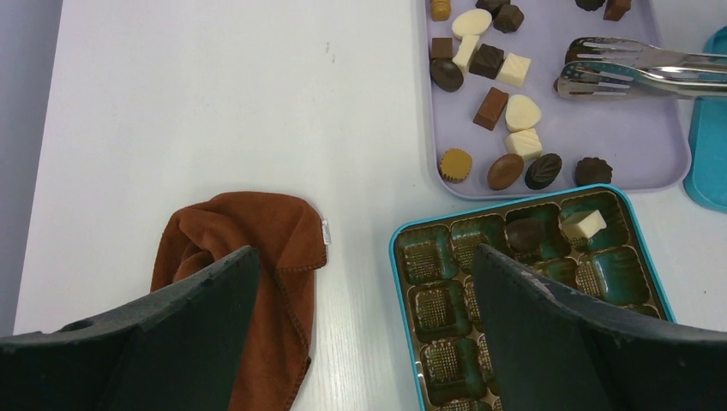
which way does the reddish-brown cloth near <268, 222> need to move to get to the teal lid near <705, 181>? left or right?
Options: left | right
right
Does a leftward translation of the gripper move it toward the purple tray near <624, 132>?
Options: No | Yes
No
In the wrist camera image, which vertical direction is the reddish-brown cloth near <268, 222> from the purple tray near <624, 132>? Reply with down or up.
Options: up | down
down
